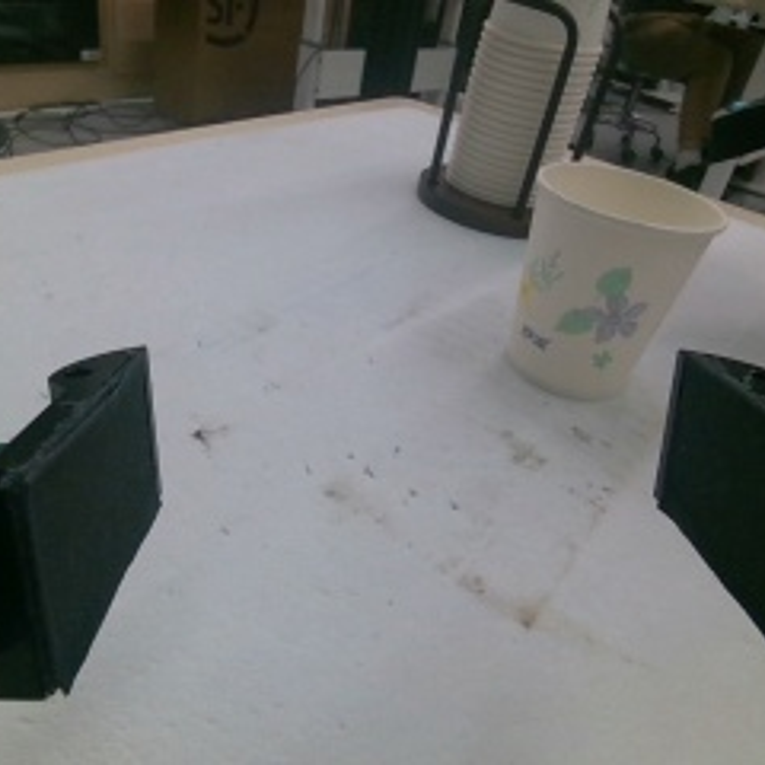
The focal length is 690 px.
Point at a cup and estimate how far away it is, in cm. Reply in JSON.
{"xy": [626, 231], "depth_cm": 24.3}
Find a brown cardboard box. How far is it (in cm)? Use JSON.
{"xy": [227, 39], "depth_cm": 243.6}
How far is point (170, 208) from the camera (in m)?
0.39
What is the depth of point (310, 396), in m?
0.27
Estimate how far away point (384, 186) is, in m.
0.47
